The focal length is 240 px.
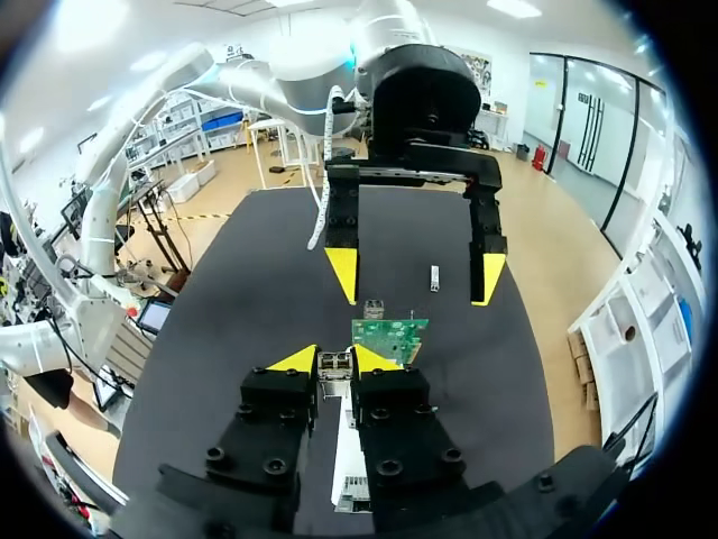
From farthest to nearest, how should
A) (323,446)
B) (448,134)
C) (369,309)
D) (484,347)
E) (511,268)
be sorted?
(511,268) > (484,347) > (323,446) > (369,309) > (448,134)

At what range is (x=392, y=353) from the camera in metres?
0.23

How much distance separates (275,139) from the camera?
369.5cm

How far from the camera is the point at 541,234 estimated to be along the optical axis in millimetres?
1663

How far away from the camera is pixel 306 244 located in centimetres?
49.6

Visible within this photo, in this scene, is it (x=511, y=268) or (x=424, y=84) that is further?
(x=511, y=268)

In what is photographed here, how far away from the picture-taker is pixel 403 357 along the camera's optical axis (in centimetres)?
23.8

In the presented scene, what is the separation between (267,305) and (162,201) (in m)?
3.05

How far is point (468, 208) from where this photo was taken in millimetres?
576

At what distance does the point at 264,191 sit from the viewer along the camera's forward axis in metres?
0.69

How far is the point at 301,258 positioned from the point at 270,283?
0.262 feet

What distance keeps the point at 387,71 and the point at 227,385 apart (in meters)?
0.39

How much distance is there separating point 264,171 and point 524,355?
3.15m

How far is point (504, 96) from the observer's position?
298.4 centimetres

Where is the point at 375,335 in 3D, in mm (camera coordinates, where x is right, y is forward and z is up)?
(29, 207, -67)

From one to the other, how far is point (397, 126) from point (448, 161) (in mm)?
46

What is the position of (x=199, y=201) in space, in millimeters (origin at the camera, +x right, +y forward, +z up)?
(-1739, 2421, 722)

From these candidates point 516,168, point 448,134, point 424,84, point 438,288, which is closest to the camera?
point 424,84

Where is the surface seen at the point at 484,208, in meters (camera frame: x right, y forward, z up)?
(0.104, 0.149, 0.039)

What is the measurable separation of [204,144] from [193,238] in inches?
125.88

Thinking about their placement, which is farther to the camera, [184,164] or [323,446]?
[184,164]

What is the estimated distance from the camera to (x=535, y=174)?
8.979 ft
